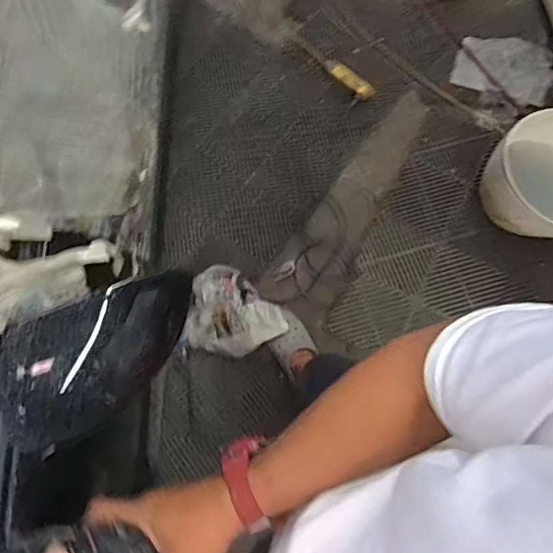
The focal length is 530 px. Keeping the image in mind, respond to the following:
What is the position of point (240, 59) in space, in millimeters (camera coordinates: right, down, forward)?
(-119, -718, 1632)

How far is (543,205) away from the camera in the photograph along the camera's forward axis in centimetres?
162.1

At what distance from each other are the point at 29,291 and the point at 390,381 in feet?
1.14

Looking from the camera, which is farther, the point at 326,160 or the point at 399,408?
the point at 326,160

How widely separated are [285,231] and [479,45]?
87.7 cm

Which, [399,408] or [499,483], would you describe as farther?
[399,408]

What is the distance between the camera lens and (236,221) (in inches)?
62.76

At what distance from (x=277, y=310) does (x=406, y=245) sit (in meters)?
0.43

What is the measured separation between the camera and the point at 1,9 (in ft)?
1.62

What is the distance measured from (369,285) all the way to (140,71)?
0.99 metres

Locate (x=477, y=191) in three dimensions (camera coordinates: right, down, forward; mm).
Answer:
(579, -266, 1616)

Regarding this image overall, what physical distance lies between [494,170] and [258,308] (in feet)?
2.36

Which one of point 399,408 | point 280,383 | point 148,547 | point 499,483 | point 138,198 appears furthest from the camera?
point 280,383

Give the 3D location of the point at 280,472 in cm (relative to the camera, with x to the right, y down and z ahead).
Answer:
(-0.1, 16.9, 51.7)

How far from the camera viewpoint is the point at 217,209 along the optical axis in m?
1.58

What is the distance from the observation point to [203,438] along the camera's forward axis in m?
1.48

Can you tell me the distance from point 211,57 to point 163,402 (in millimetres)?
1062

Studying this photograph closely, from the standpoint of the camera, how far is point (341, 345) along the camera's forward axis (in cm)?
155.4

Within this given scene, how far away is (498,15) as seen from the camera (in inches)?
68.44

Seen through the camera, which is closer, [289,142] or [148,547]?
[148,547]

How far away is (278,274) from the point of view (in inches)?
62.32

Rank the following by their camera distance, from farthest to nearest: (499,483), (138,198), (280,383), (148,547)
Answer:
(280,383), (138,198), (148,547), (499,483)

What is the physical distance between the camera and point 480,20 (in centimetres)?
175.1
